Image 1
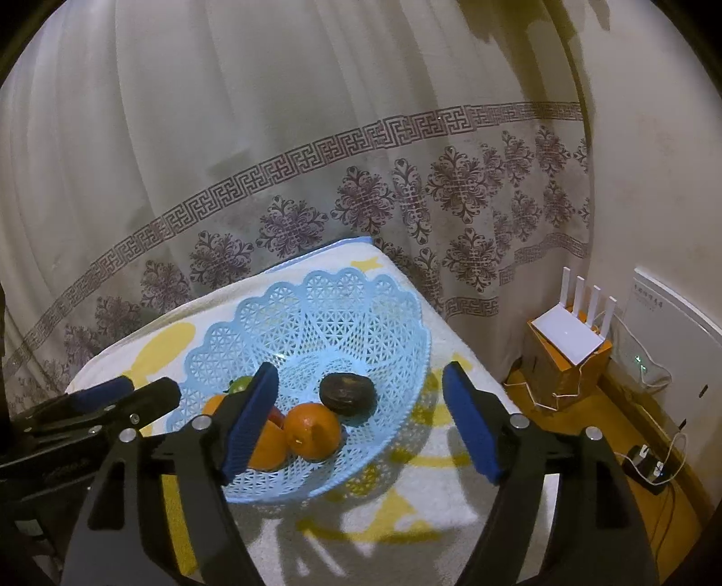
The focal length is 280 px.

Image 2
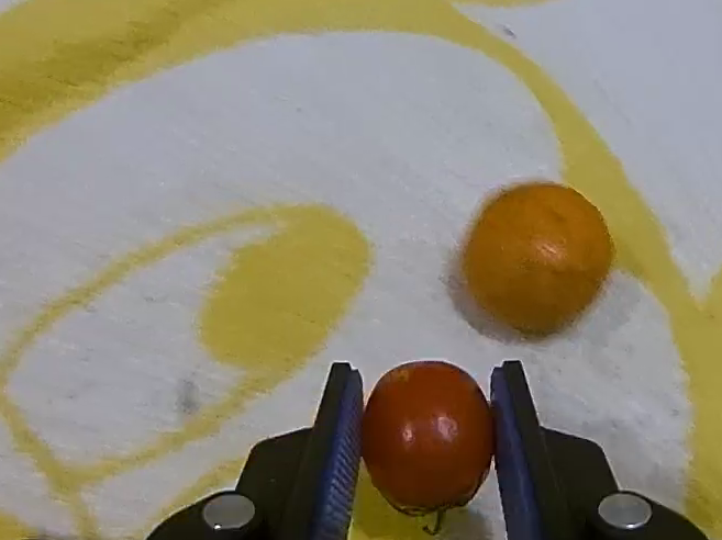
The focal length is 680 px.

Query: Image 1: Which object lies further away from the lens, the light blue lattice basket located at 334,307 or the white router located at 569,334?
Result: The white router.
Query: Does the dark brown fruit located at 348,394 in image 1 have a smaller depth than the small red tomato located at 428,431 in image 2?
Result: No.
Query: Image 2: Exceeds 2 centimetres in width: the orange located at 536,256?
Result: Yes.
